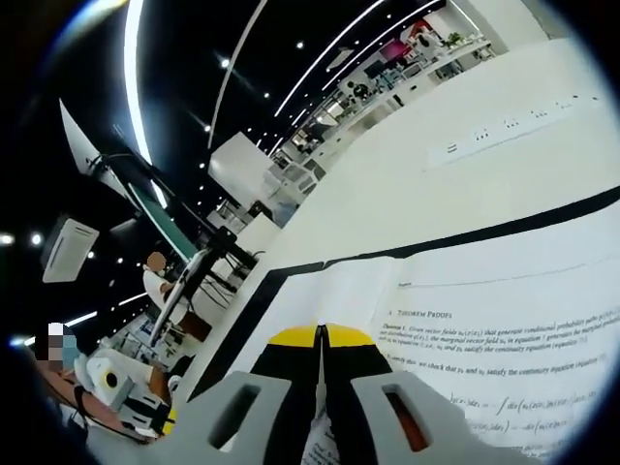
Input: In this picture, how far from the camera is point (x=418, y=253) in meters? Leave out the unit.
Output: 0.13
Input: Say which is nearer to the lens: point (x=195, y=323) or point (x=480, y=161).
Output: point (x=480, y=161)
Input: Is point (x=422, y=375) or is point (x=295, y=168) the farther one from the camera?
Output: point (x=295, y=168)
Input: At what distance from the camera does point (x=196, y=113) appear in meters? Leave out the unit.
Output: 2.69
